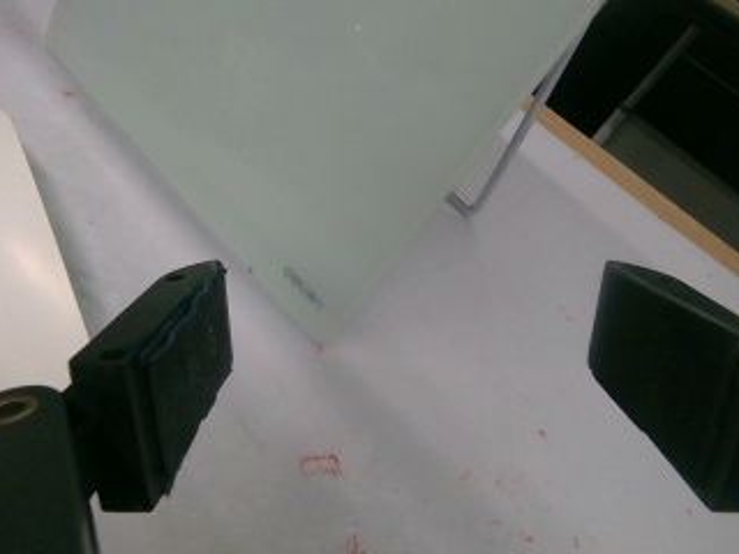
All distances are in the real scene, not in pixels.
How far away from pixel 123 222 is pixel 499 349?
17.3cm

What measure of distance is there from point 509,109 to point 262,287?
116 millimetres

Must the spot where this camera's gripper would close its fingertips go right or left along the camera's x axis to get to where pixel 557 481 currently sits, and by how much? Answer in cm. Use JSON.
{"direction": "right", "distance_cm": 6.7}

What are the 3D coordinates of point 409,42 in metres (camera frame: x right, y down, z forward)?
(0.013, -0.077, 0.164)

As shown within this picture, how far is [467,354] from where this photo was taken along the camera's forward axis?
22.5cm

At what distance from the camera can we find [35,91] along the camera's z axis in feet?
0.754

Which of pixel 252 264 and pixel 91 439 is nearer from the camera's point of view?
pixel 91 439

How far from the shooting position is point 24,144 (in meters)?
0.208

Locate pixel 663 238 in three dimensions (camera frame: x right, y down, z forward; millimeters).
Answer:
(217, -28, 367)

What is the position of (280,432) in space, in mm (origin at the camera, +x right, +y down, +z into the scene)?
(-30, 53, 172)

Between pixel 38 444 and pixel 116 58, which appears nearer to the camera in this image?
pixel 38 444

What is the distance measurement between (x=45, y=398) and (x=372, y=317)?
15.9 cm

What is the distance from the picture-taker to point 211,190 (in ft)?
0.696

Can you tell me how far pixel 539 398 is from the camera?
22.5cm

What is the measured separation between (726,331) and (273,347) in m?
0.150

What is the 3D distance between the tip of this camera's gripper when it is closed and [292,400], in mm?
85

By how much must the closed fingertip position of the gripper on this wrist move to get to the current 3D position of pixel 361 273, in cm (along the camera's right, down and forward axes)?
(-1.2, -1.0, 7.3)

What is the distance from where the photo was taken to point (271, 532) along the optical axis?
0.151 metres

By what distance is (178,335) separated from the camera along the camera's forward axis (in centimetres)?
7.7

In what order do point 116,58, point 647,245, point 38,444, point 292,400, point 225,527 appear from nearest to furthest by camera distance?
point 38,444 < point 225,527 < point 292,400 < point 116,58 < point 647,245

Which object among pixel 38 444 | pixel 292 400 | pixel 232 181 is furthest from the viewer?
pixel 232 181

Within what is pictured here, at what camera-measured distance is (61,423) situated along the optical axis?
0.061 meters

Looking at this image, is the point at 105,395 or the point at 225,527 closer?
the point at 105,395

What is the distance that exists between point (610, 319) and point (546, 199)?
26.4cm

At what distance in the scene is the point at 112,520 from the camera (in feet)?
0.444

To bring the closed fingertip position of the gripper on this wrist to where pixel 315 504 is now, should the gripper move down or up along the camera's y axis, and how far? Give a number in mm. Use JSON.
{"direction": "down", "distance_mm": 65}

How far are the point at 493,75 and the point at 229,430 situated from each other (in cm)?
14.1
